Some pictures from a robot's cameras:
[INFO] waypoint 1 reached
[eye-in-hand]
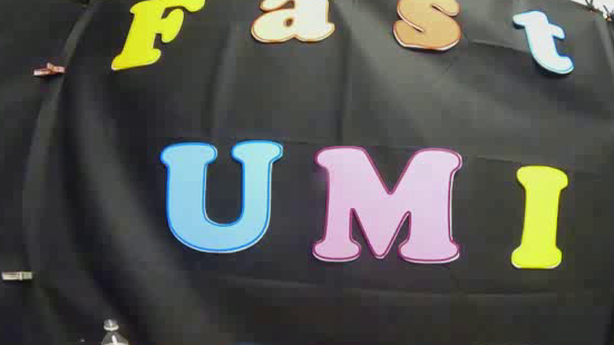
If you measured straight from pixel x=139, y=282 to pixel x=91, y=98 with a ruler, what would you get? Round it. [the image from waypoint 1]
Roughly 66cm in a straight line.
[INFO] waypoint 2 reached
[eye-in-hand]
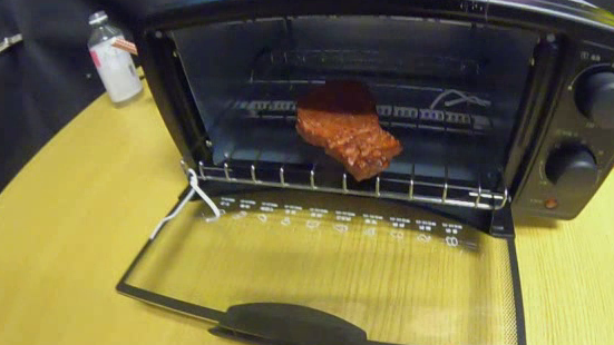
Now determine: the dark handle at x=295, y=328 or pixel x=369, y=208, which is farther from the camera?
It would be pixel x=369, y=208.
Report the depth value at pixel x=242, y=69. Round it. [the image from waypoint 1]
Looks like 97cm.
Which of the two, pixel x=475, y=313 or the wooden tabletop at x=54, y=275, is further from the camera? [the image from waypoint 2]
The wooden tabletop at x=54, y=275, by depth.
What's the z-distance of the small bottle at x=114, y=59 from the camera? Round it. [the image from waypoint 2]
Roughly 49cm.
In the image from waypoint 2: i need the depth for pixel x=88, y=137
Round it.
51cm, roughly.
